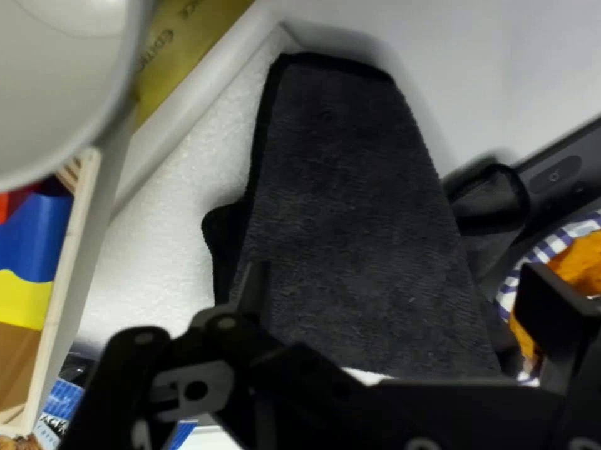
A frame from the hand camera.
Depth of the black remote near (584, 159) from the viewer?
26.0 cm from the camera.
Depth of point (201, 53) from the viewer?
17.6 cm from the camera.
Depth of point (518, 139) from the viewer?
25.7 cm from the camera.
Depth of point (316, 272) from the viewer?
22.6 cm from the camera.
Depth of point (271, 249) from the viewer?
22.1 cm from the camera.
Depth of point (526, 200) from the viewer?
25.1 cm from the camera.
